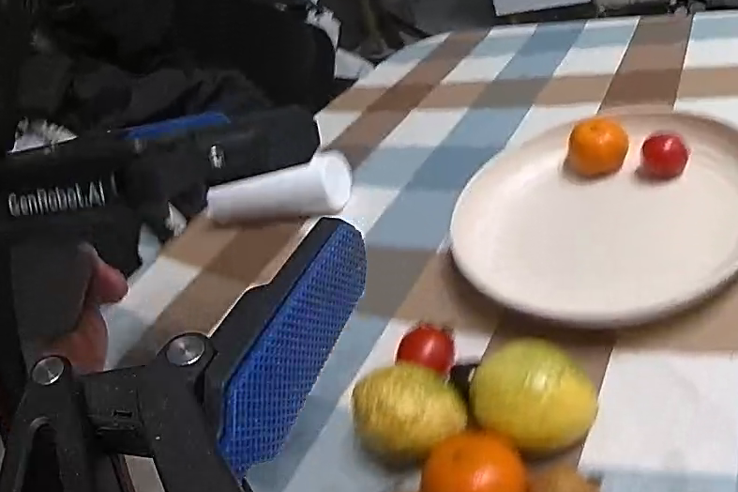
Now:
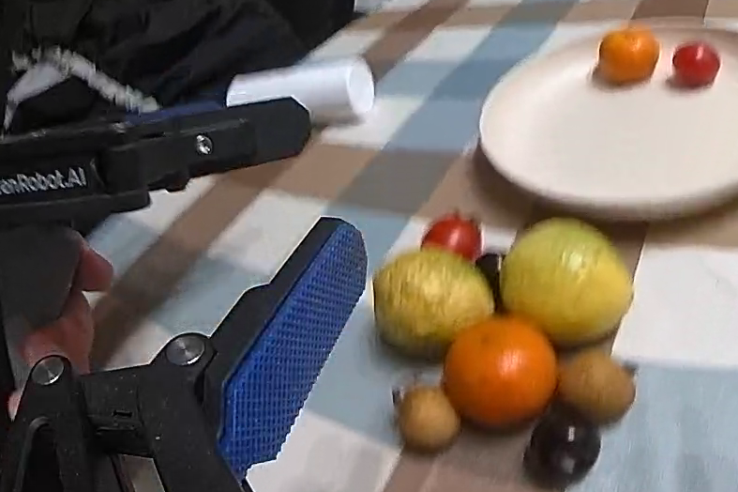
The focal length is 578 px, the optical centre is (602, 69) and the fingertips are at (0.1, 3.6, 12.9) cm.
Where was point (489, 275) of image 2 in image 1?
[461, 388]
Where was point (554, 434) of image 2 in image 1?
out of view
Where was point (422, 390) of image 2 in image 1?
out of view
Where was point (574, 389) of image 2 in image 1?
out of view
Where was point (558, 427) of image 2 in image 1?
out of view
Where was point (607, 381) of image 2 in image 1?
out of view
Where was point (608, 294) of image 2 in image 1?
[571, 412]
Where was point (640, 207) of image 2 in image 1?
[606, 315]
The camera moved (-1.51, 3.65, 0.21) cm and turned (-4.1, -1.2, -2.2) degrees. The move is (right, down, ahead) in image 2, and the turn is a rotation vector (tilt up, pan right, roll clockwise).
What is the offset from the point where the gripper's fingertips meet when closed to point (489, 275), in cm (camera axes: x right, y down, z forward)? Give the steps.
In image 1: (461, 388)
Lens distortion: too large to triangulate
Estimated depth ≈ 24.3 cm
Right of the camera ≈ -5.1 cm
Down from the camera ≈ 9.2 cm
From the fingertips = (right, down, depth) - fingertips = (-5.1, 9.2, 24.3) - (0.1, 3.6, 12.9) = (-5.2, 5.6, 11.4) cm
If I closed now, would that point be between the fingertips? no
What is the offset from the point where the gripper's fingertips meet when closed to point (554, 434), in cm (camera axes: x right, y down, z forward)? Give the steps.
In image 1: out of view, so can't triangulate
Estimated depth ≈ 16.7 cm
Right of the camera ≈ -1.6 cm
Down from the camera ≈ 12.4 cm
From the fingertips = (right, down, depth) - fingertips = (-1.6, 12.4, 16.7) - (0.1, 3.6, 12.9) = (-1.7, 8.8, 3.8) cm
If I closed now, would that point be between the fingertips? no
